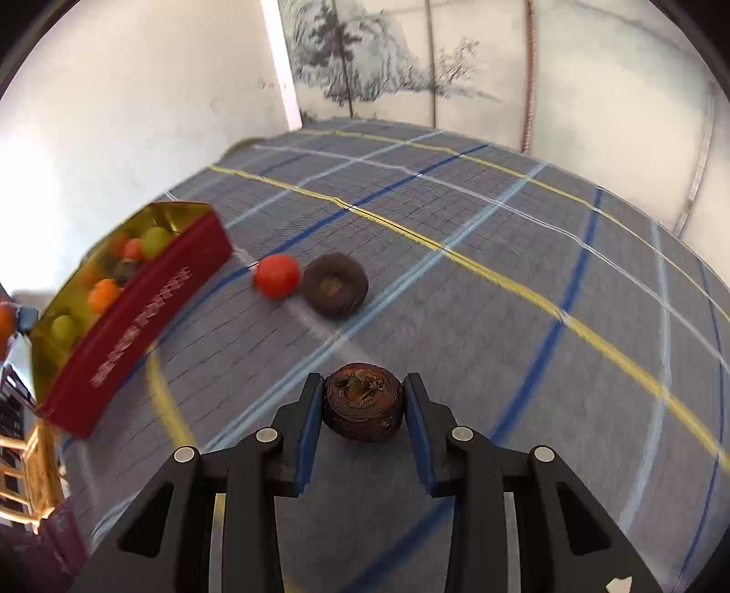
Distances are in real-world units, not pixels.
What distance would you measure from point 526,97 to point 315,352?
0.814m

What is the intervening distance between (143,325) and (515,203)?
0.361 metres

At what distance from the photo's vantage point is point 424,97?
0.865 meters

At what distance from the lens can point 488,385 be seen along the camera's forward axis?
0.438 ft

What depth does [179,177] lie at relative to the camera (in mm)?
1254

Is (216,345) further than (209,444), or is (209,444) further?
(216,345)

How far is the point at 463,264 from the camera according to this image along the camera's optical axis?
0.636 feet

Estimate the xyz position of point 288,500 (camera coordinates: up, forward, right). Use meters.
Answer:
(-0.088, 0.105, -0.035)

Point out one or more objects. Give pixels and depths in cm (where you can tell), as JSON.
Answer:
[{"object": "checked grey-blue cloth", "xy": [525, 342], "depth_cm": 14.6}, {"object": "tin", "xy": [137, 319], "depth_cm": 15.9}, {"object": "wooden shelf", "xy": [44, 479]}, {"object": "dark fruit", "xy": [336, 285], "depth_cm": 16.1}, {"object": "red fruit", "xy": [276, 276], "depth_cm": 17.4}]

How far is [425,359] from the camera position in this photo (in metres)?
0.149

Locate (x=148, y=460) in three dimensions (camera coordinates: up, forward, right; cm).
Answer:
(-9.0, 11.3, -12.9)

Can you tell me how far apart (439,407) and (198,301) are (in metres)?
0.195

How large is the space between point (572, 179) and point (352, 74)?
3.967 ft

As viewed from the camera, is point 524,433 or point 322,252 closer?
point 524,433

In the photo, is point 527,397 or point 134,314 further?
point 134,314

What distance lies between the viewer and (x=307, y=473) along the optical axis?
0.237 feet

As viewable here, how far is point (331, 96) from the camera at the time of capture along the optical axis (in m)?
1.179

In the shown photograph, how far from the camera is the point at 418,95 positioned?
878 mm
